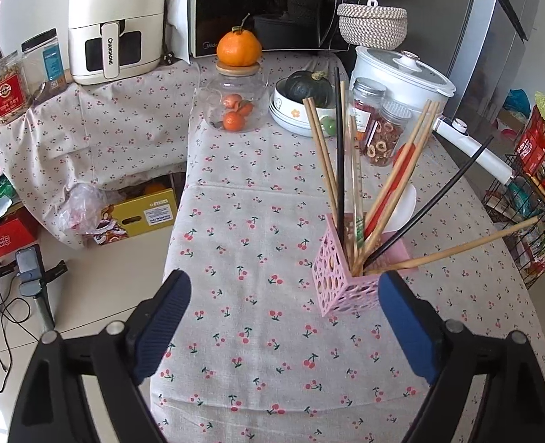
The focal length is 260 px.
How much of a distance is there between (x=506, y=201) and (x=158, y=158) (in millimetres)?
917

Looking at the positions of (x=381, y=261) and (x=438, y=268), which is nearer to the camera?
(x=381, y=261)

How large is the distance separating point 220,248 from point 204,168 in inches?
5.92

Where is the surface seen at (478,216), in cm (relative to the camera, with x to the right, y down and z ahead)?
(41.3, -0.1, 40.2)

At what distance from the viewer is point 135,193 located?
611 millimetres

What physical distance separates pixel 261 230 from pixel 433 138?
0.537 meters

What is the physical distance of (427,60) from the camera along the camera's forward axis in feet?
1.802

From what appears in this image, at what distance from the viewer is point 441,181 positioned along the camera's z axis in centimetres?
45.9

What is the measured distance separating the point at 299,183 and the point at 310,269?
0.500ft

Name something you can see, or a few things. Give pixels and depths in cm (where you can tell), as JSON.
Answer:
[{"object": "pink perforated holder", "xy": [339, 276], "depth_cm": 22.2}, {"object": "white pot", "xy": [400, 78], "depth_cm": 36.8}, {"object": "air fryer", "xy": [116, 19], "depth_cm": 32.1}, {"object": "cherry-print tablecloth", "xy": [253, 234], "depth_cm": 34.1}, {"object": "white spoon", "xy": [406, 202], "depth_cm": 22.2}, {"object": "dark squash", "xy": [304, 93]}]

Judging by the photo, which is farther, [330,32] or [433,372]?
[330,32]

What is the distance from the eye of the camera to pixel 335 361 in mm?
243

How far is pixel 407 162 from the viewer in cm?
21.3

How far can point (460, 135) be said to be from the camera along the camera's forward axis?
1.316 feet

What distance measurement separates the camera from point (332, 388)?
0.223 meters

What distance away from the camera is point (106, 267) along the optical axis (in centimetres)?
59.0

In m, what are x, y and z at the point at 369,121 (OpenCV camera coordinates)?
(0.169, -0.174, 0.407)

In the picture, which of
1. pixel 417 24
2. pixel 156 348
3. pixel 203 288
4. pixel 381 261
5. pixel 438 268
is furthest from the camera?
pixel 417 24
